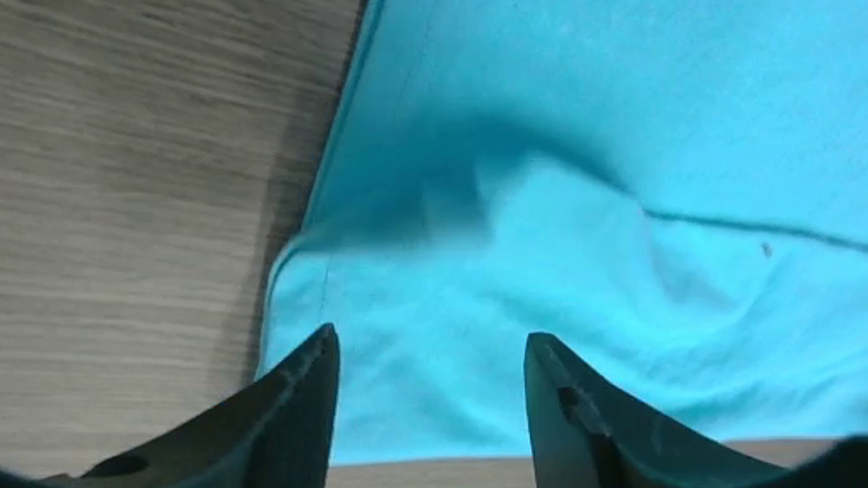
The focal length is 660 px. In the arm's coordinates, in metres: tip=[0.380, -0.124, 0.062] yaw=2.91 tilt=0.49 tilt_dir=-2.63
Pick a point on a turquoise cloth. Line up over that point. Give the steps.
Turquoise cloth: at (660, 123)
Going straight down, the gripper lands at: (381, 249)
Offset right in the image: about 0.089 m
Offset up in the image: about 0.024 m
Image right, in the arm's axes = (cos(yaw), sin(yaw)) = (cos(2.91), sin(2.91)) = (-0.973, 0.230)
Image up, in the arm's axes = (-sin(yaw), cos(yaw)) = (-0.230, -0.973)
Move = offset right * image right + offset up * image up = 0.089 * (-0.973, 0.230) + 0.024 * (-0.230, -0.973) = (-0.092, -0.003) m
New position = tip + move = (0.380, -0.124) + (-0.092, -0.003) = (0.288, -0.127) m
Length of the move = sqrt((-0.092)^2 + (-0.003)^2) = 0.092 m
Lined up before the move (within 0.02 m)? 0.092 >= 0.02, so no
